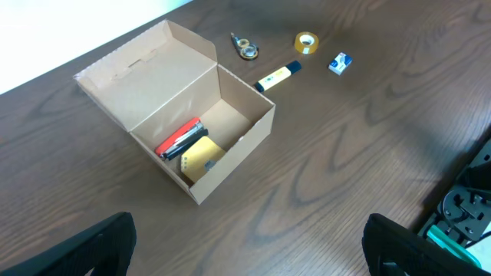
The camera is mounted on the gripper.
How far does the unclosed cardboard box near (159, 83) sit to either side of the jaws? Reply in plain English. The horizontal offset in the image from the tool tip to the unclosed cardboard box near (159, 83) is 15.4 centimeters left.
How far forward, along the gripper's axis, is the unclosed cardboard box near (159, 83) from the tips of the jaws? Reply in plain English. The fingertips would draw level with the unclosed cardboard box near (159, 83) after a forward move of 35.9 centimeters.
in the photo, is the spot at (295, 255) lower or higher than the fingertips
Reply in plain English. The spot at (295, 255) is lower in the photo.
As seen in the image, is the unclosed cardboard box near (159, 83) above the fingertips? Yes.
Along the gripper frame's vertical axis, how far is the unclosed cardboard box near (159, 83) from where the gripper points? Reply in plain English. The gripper's vertical error to the unclosed cardboard box near (159, 83), expressed in its own frame, is 3.3 centimeters down.
